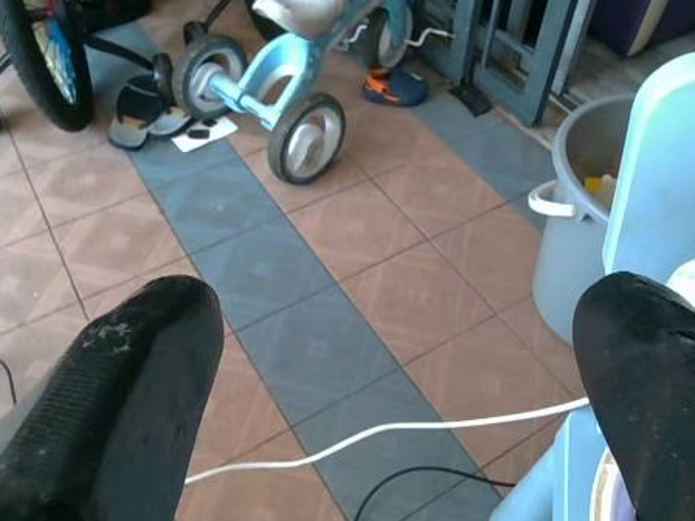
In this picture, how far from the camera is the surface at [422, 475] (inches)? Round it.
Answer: 34
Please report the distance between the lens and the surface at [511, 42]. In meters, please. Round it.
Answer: 1.27
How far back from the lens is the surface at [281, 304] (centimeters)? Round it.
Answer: 105
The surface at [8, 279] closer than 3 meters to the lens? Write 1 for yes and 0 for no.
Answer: 1
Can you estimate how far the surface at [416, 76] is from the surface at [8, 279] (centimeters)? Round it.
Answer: 90
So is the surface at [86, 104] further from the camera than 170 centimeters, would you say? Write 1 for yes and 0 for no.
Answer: 0
